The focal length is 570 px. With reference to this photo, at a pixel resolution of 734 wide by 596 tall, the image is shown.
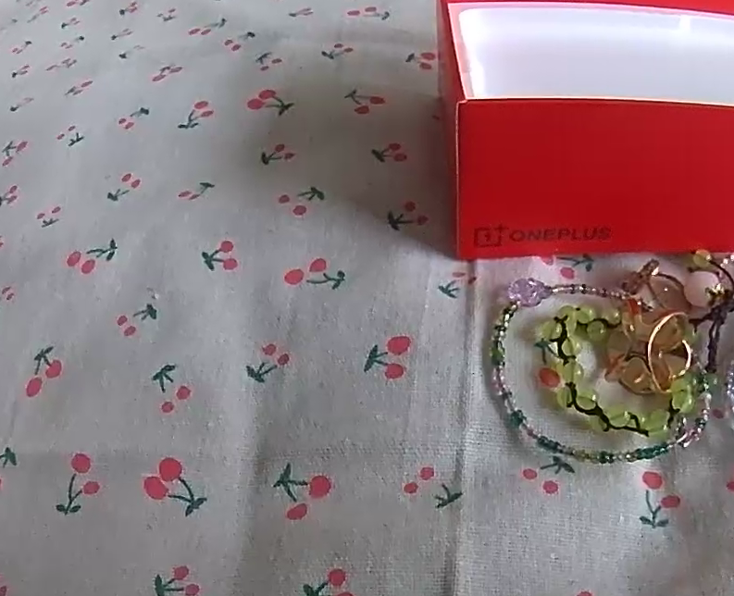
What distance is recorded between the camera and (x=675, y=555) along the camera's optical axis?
140mm

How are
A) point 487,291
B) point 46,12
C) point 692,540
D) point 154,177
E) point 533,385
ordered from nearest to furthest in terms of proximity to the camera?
point 692,540, point 533,385, point 487,291, point 154,177, point 46,12

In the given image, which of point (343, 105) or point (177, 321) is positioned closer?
point (177, 321)

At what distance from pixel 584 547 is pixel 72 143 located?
0.253 meters

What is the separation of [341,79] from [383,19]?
0.166ft

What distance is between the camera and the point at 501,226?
19.8 cm

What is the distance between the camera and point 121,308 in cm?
21.2

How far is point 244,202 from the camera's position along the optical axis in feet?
0.758

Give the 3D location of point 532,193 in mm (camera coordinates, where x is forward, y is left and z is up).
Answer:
(188, -46, 30)

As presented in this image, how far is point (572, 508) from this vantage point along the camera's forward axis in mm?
152

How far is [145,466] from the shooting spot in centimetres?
17.6

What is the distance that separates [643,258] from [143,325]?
15.9 centimetres

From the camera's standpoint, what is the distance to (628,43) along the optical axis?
0.222m

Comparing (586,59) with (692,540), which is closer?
(692,540)

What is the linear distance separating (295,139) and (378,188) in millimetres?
42

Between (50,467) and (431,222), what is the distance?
0.455 feet

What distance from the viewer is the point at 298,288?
0.683ft

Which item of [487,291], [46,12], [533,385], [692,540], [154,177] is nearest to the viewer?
[692,540]

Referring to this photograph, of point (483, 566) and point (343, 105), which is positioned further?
point (343, 105)

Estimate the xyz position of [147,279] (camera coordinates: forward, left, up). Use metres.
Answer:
(0.218, 0.072, 0.008)

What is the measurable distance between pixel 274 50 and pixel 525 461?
8.33 inches

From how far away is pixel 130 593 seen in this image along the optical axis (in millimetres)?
152

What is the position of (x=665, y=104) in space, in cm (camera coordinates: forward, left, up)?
(16.1, -7.5, 5.4)
